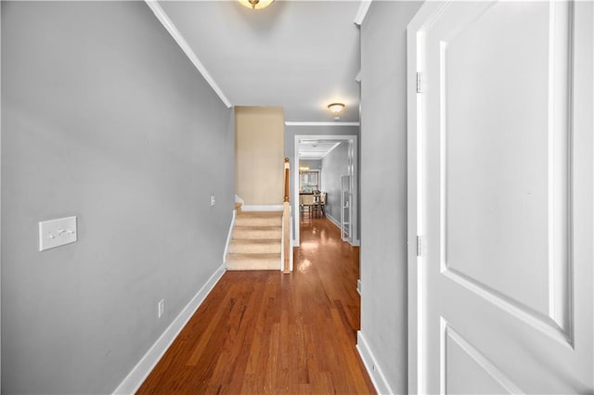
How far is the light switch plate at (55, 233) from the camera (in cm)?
100.7
